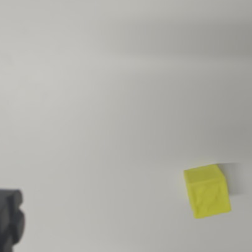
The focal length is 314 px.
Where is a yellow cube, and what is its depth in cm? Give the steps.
Pixel: (207, 190)
Edge pixels: (203, 167), (212, 214)
Apparent size = √((212 − 203)² + (214 − 167)²) = 48 px
Physical size ≈ 7.1 cm
Distance = focal length × physical size ÷ apparent size = 314 × 7.1 ÷ 48 = 46.4 cm
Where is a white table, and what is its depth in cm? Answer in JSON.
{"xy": [101, 90], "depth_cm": 46.8}
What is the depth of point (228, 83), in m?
0.472
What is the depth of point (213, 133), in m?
0.486
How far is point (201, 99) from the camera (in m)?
0.475
